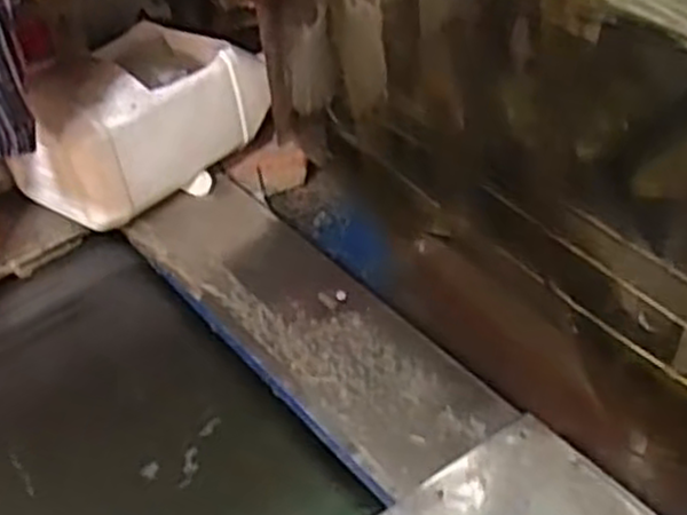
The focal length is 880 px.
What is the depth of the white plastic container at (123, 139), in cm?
96.9
